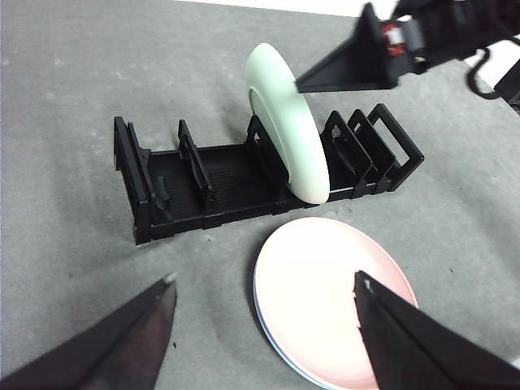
**Question:** So the gripper's too close to the white plate at column 282, row 110 — which way should it move in the image, up or down?
A: down B: up
**Answer:** A

**Question:** So in this frame, is the gripper off to the right or the left of the white plate at column 282, row 110?
A: left B: right
**Answer:** A

**Question:** From the camera's perspective, does the hand sit right or left of the pink plate at column 309, row 260?
A: left B: right
**Answer:** A

**Question:** To get the white plate at column 282, row 110 onto the pink plate at column 309, row 260, is the required image direction down or up?
A: up B: down
**Answer:** B

